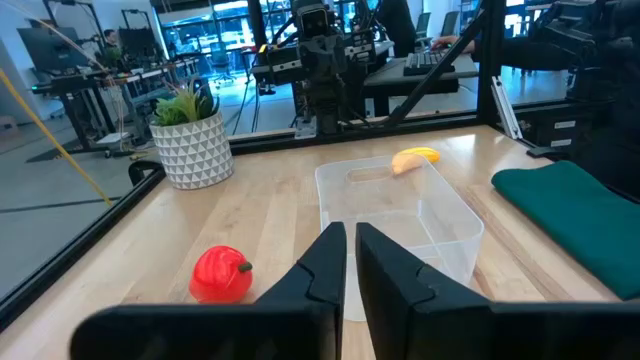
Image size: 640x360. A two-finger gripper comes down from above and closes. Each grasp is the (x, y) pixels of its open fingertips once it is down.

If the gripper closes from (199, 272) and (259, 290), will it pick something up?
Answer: Yes

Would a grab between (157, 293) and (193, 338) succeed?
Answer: No

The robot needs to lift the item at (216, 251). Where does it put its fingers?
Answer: [[189, 314], [251, 258]]

